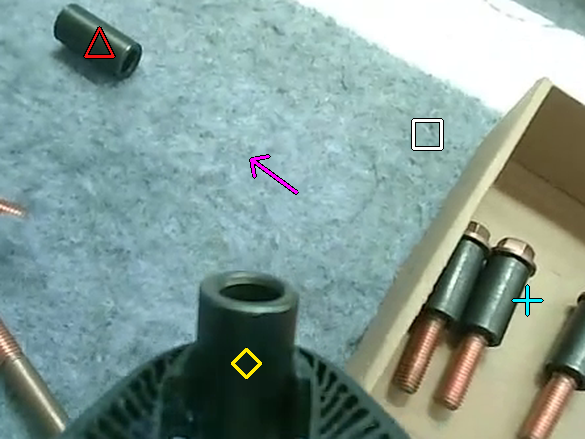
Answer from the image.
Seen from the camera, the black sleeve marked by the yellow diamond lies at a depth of 10.6 cm.
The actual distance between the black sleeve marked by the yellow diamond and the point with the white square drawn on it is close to 20.4 cm.
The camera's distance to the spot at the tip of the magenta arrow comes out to 26.2 cm.
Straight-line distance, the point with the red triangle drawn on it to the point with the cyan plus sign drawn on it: 21.4 cm.
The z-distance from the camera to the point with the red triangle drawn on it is 25.5 cm.
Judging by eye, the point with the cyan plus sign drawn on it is 25.7 cm from the camera.
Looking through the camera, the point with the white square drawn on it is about 28.5 cm away.
